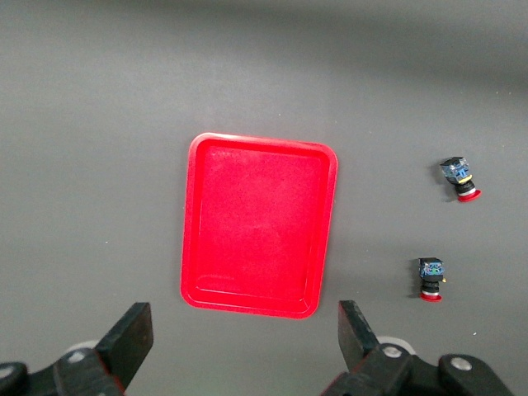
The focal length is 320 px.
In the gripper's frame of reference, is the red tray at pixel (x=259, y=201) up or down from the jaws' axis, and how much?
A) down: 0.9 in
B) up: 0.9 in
B
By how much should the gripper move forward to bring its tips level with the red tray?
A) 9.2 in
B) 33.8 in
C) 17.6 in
C
